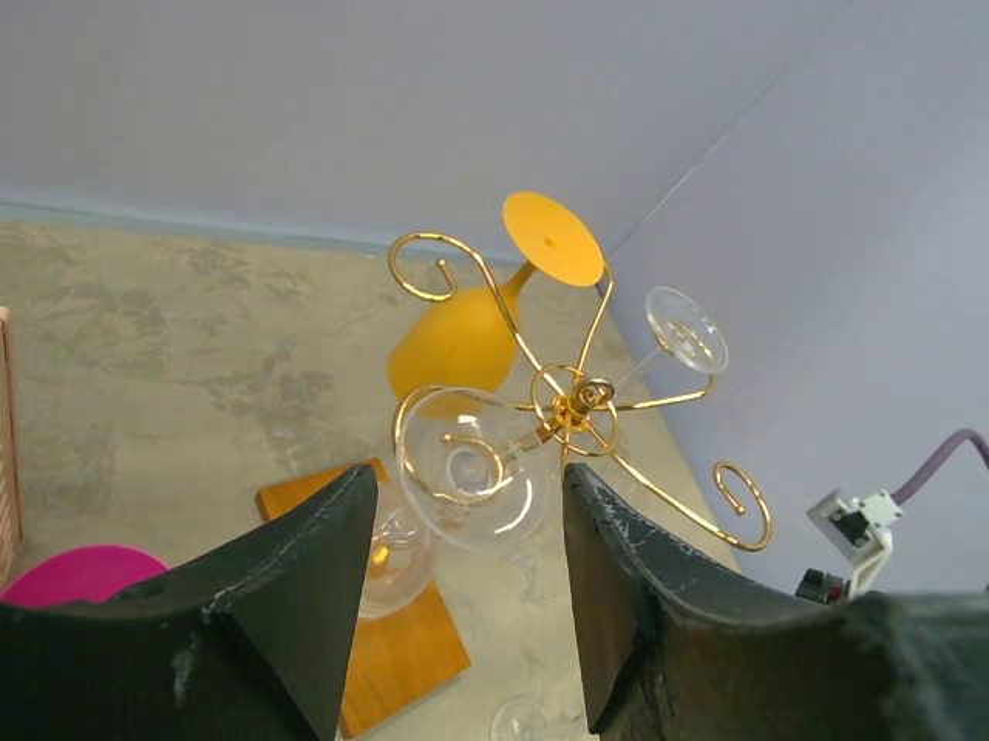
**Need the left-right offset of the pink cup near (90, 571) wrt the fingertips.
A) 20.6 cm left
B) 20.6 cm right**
A

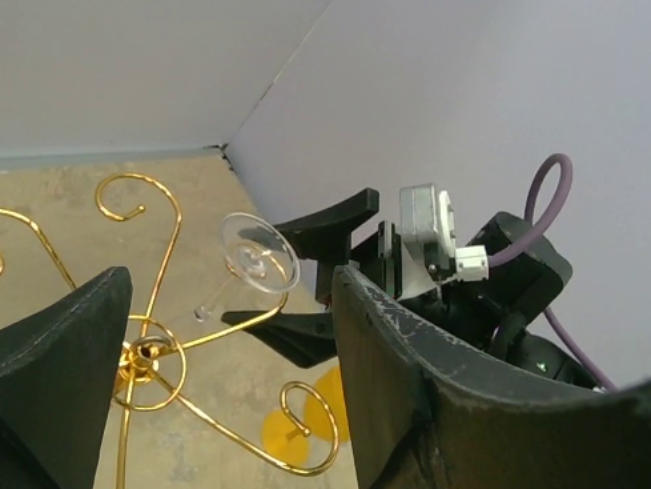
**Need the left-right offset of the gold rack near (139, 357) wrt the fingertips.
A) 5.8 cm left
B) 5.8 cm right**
A

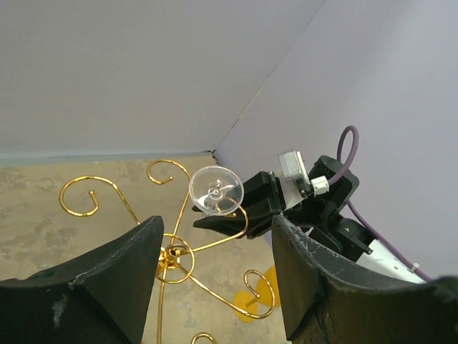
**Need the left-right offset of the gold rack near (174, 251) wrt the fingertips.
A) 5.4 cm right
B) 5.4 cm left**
B

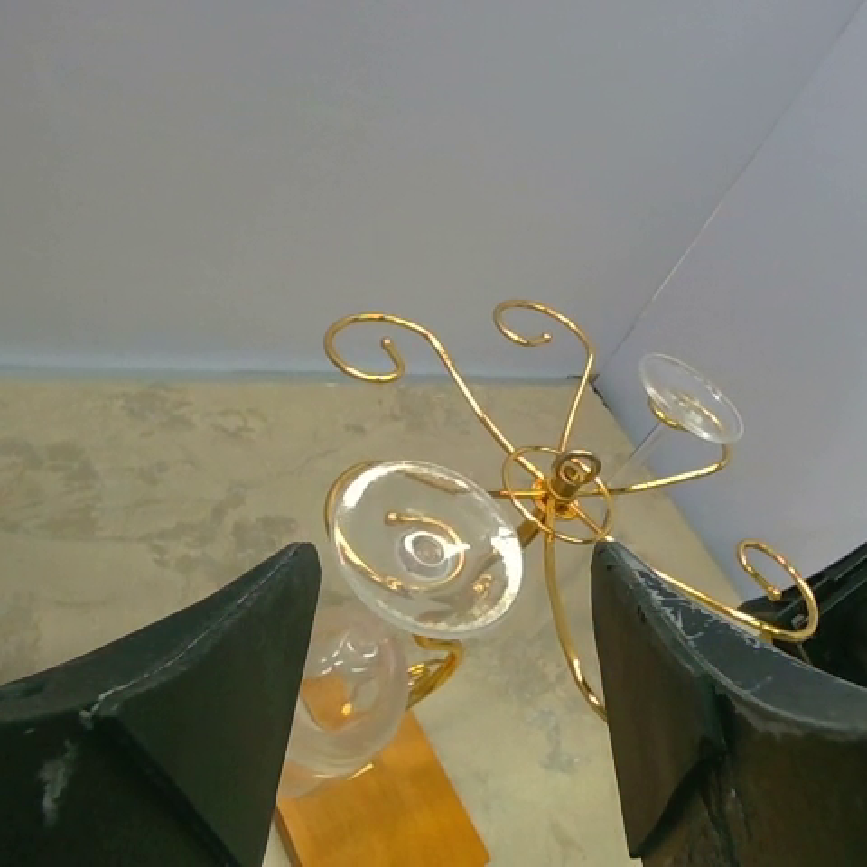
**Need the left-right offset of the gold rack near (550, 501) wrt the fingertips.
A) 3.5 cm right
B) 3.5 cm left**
A

